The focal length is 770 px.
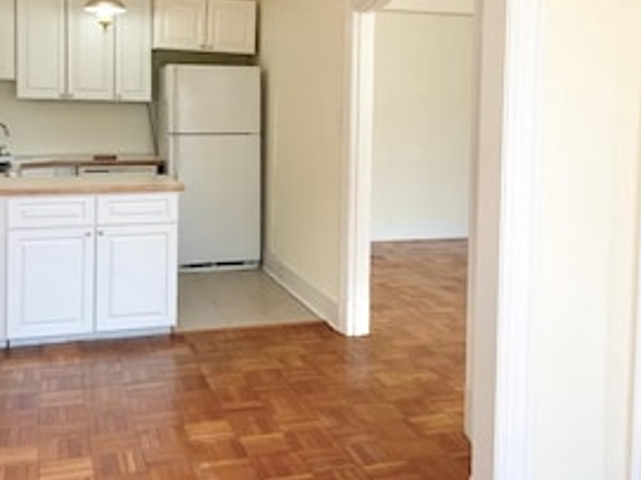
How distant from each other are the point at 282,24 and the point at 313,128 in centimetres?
105

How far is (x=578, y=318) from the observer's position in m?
2.27

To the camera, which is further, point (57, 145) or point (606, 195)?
point (57, 145)

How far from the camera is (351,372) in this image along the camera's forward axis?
400 centimetres

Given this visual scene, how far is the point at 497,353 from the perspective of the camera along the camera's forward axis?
2.23 m

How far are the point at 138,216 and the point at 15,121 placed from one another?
2.52 metres

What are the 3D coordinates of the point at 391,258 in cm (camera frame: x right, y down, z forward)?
(64, 14, 694)

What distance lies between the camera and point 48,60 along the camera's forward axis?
586 cm

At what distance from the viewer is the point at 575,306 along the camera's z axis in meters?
2.27

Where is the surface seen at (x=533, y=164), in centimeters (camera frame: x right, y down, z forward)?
(60, -22, 214)

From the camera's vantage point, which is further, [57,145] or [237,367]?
[57,145]

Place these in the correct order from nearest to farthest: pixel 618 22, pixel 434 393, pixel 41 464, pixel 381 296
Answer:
1. pixel 618 22
2. pixel 41 464
3. pixel 434 393
4. pixel 381 296

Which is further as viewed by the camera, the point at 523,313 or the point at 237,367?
the point at 237,367

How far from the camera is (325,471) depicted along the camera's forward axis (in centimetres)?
295

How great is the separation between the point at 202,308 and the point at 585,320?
3.21 metres

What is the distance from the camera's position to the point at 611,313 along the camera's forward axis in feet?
7.50

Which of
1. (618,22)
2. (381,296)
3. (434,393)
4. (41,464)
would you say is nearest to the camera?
(618,22)

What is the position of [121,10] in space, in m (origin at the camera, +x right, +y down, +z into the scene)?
(-1.48, -1.72, 5.60)

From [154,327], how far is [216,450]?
1.52m

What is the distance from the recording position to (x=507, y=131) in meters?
2.11

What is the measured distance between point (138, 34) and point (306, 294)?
2.53 meters

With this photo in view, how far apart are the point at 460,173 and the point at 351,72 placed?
3794mm

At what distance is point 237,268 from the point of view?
6.20 m
